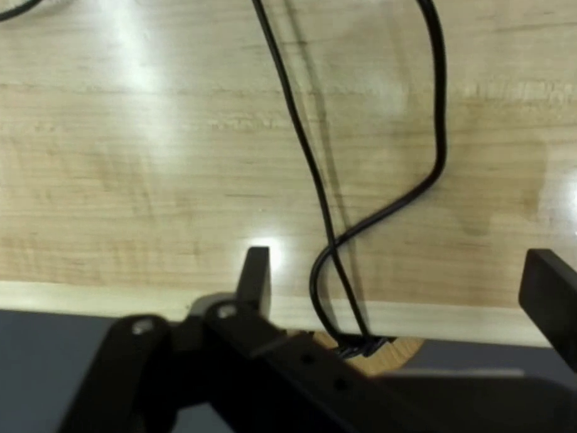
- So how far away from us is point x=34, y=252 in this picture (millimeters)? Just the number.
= 245
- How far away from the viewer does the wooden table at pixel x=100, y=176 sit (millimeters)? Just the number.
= 219
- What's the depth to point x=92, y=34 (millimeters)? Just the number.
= 195
